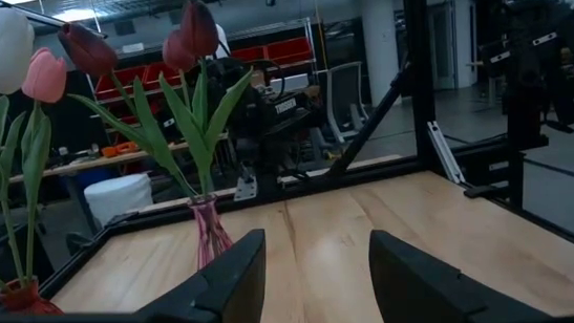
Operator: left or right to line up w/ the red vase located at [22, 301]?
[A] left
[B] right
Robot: A
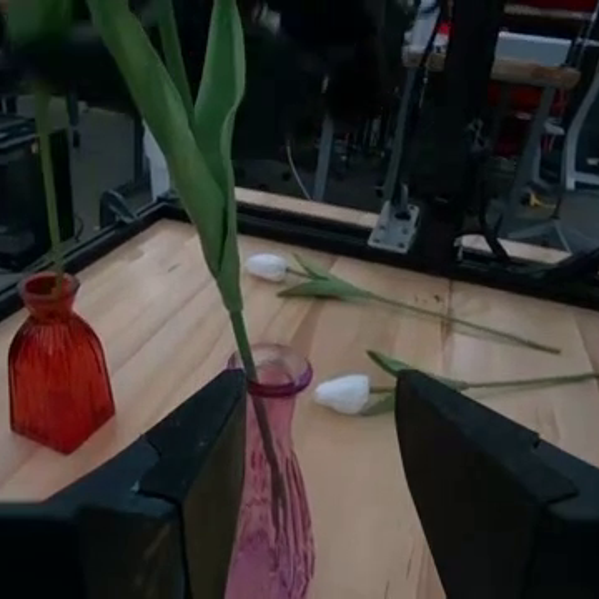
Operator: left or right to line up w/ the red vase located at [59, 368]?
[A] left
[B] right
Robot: A
